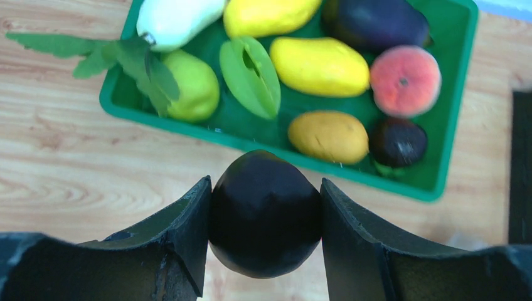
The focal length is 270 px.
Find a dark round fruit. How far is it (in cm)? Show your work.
Position in the image: (265, 211)
Opposite edges: (233, 270), (295, 167)
Size in pixels = √((295 - 233)² + (270 - 167)²) = 120 px
Actual size ≈ 5.6 cm
Depth = focal length · actual size / size in pixels = 270 · 5.6 / 120 = 12.6 cm
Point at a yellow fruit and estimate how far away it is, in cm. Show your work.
Position in the image: (322, 68)
Opposite edges: (274, 66), (368, 67)
Size in pixels = √((368 - 274)² + (67 - 66)²) = 94 px
Actual size ≈ 10.7 cm
Depth = focal length · actual size / size in pixels = 270 · 10.7 / 94 = 30.7 cm
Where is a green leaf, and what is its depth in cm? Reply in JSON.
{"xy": [65, 46], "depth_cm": 22.4}
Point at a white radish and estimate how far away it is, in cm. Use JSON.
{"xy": [172, 20], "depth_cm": 25.4}
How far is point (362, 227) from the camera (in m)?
0.085
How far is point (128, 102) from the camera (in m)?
0.290
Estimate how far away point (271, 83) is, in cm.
29.7
